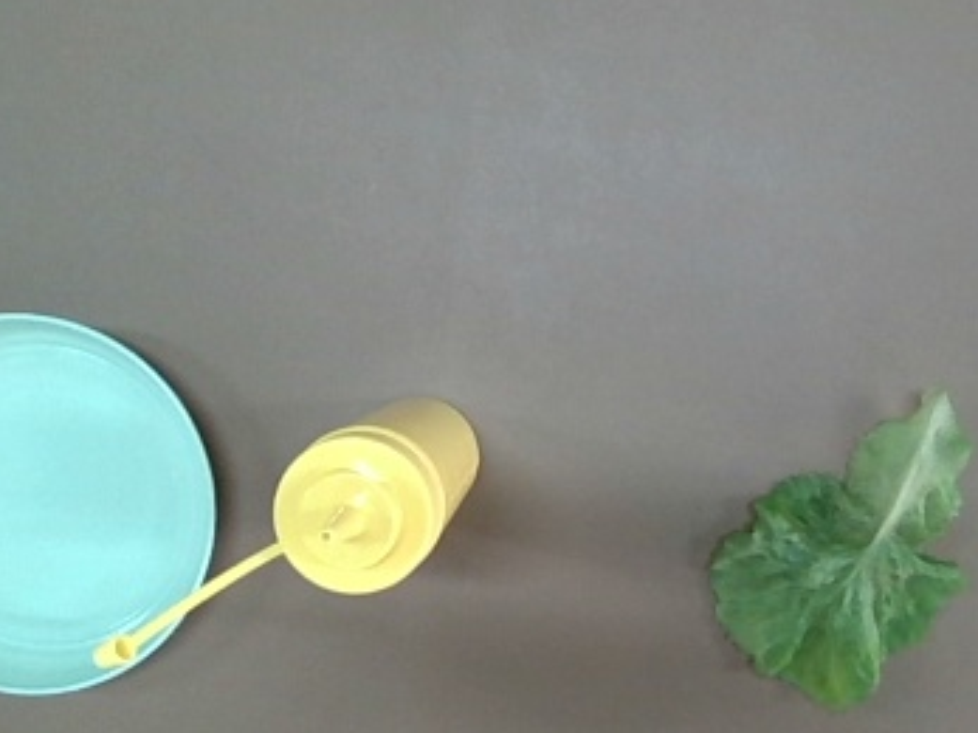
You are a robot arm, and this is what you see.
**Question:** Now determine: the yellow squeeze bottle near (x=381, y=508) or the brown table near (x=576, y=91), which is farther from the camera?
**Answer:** The brown table.

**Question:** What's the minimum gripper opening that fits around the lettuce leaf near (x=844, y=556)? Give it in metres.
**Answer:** 0.106 m.

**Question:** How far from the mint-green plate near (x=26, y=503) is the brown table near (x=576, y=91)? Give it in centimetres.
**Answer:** 36.2 cm.

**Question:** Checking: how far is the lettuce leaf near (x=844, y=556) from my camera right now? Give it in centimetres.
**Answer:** 56.3 cm.

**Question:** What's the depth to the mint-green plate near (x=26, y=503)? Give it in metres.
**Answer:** 0.576 m.

